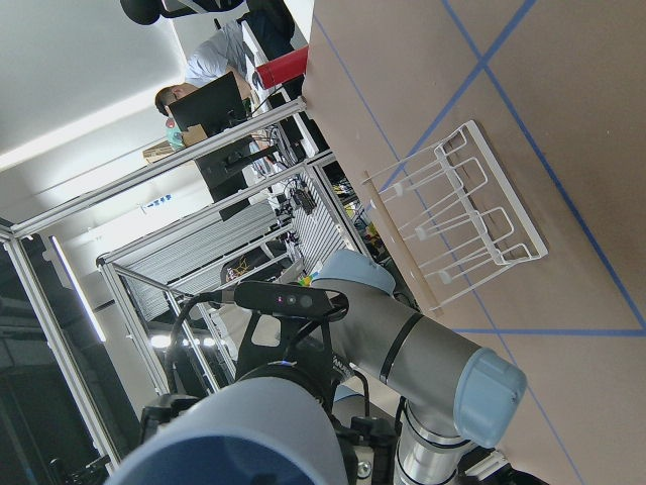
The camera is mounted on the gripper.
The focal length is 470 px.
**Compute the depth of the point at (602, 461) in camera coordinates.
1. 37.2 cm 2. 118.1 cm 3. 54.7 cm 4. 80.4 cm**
4.

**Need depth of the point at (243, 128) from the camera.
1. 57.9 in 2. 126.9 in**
1.

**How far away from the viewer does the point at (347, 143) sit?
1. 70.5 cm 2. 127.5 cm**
2.

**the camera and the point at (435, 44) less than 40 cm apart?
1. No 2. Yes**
1.

